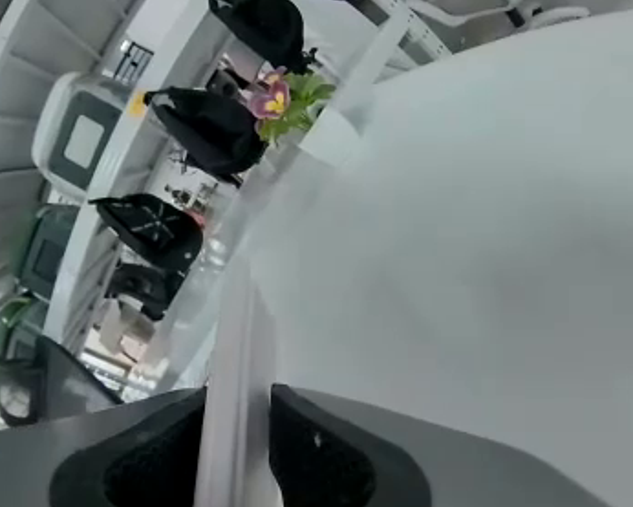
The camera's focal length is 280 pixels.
Camera distance of the spot at [222, 108]? A rough figure will do.
Around 503 millimetres
In this picture, how far from the camera is the spot at [42, 183]? A rough figure will do.
Around 808 millimetres
Say the depth of the spot at [403, 143]. A rough figure will do.
Around 298 millimetres
Distance of the spot at [191, 101] from camera < 1100 millimetres? Yes or no?
Yes
I'd like to know the distance between the spot at [222, 108] and the spot at [42, 183]. A rough figure will do.
Around 1031 millimetres
How far does the camera sit from the spot at [70, 145]? A rough figure will do.
Around 486 millimetres
how far away is the spot at [273, 43] from the camera in this shot
A rough figure will do.
Around 472 millimetres
How far are the spot at [273, 43] and the spot at [70, 145] from each other? A rough figure will do.
Around 549 millimetres
